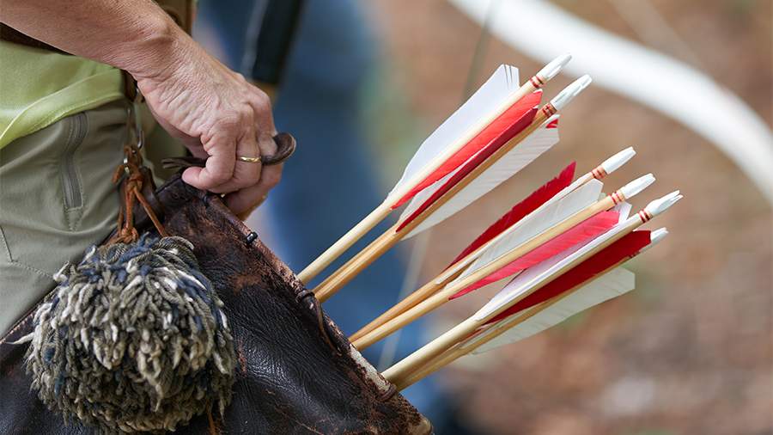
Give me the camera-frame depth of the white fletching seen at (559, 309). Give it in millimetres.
About 731 mm.
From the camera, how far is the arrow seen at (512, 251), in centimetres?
About 71.5 cm.
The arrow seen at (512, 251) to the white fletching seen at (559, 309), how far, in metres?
About 0.048 m.
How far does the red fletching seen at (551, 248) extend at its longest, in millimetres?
About 107 mm.
